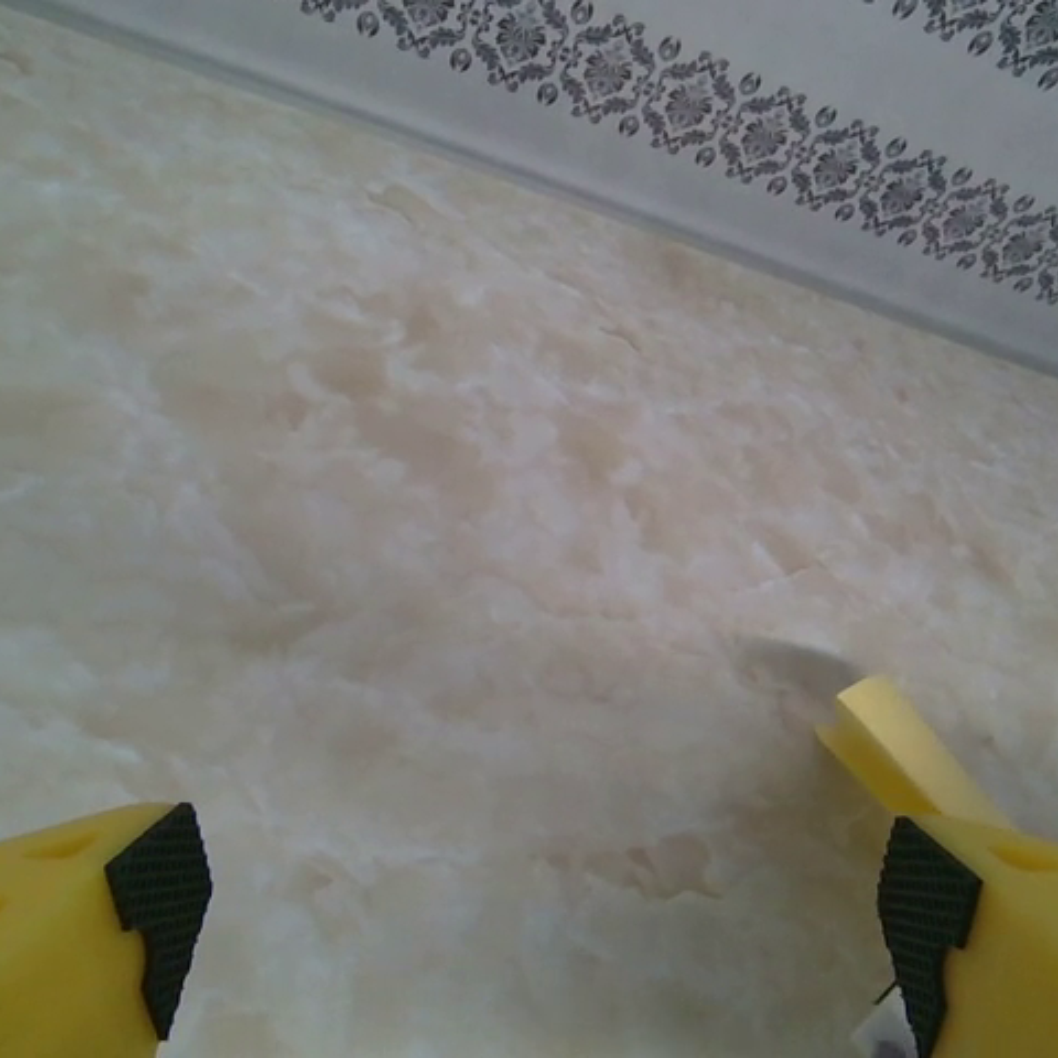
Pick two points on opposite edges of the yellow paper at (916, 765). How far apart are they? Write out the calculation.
True size ≈ 3.6 cm
Edges: (878, 797), (941, 745)
Apparent size = √((941 - 878)² + (797 - 745)²) = 82 px
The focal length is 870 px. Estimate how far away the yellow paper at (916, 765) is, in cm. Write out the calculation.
Distance from the camera = focal length · true size / apparent size = 870 · 3.6 / 82 = 38.2 cm
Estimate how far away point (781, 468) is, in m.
0.526
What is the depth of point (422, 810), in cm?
33.6
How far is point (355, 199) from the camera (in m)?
0.505
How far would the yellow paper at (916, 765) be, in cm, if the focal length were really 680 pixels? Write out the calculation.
Distance from the camera = focal length · true size / apparent size = 680 · 3.6 / 82 = 29.9 cm
